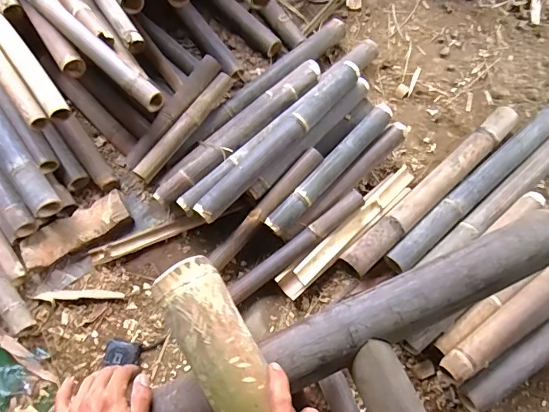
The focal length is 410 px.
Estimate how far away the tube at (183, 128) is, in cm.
115.0
